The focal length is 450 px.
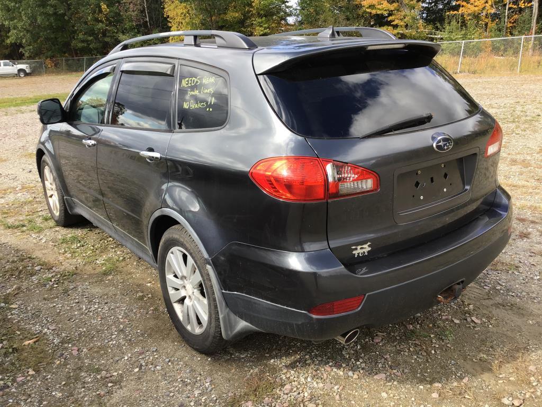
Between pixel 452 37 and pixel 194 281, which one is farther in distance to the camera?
pixel 452 37

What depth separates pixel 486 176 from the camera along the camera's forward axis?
8.93 ft

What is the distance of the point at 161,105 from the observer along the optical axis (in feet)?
9.64

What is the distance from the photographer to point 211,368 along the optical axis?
2717 mm

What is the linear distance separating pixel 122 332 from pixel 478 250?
2351mm

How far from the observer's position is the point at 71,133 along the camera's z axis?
13.2 ft

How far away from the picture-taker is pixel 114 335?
310cm

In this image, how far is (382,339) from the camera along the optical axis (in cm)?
292

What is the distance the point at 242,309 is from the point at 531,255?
9.39 ft

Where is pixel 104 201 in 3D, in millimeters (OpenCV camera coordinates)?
(-1353, -15, 3684)

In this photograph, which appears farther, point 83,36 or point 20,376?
point 83,36

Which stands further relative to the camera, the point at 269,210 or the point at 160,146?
the point at 160,146

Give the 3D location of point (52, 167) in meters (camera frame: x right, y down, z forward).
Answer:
(-2.20, -0.37, 4.58)

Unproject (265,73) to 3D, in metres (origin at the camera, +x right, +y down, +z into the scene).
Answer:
(-0.03, -0.66, 2.30)

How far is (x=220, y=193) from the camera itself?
7.66 feet

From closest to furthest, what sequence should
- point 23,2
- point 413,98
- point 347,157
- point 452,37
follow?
point 347,157 < point 413,98 < point 452,37 < point 23,2

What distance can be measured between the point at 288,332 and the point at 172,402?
0.78m

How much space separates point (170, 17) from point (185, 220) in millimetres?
49025

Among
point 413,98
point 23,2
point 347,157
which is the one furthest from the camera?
point 23,2

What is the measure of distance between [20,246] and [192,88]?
3.01 meters

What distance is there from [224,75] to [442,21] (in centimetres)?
4486

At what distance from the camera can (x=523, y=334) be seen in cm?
291

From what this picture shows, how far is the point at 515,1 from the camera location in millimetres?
36750
